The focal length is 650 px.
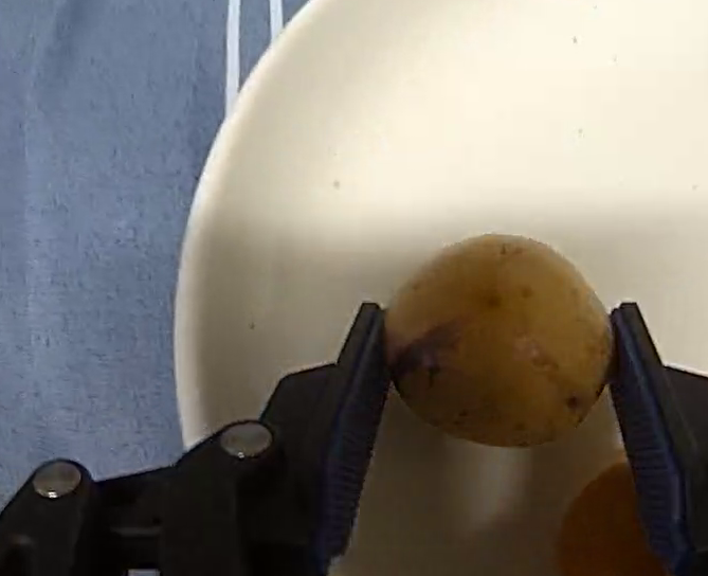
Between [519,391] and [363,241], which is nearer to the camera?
[519,391]

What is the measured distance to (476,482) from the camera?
128 mm

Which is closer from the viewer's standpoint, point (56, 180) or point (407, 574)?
point (407, 574)

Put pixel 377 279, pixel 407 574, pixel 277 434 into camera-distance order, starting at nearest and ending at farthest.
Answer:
pixel 277 434 < pixel 407 574 < pixel 377 279

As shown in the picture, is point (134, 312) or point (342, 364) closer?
point (342, 364)

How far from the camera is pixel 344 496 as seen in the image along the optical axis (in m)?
0.09

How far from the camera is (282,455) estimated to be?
8.2cm

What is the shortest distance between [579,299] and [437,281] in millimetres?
24

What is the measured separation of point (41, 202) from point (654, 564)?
16.0cm

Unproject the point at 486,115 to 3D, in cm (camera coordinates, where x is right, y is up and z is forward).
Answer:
(3.2, 4.2, 15.2)

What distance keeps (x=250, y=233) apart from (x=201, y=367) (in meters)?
0.03

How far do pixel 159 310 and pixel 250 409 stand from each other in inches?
1.81

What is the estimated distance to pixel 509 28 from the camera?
0.15 metres

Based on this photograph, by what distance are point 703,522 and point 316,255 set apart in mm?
92

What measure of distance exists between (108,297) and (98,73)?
0.217 ft

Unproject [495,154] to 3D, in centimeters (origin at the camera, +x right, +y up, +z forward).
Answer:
(3.4, 3.2, 15.1)

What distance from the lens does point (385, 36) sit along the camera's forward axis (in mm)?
144

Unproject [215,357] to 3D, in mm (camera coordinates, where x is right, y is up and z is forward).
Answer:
(-25, -13, 114)

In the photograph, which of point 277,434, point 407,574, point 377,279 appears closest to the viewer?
point 277,434

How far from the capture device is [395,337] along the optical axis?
112 mm

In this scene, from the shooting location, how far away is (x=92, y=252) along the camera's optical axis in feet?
0.51

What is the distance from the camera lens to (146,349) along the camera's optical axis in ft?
0.48

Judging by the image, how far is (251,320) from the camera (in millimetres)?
123
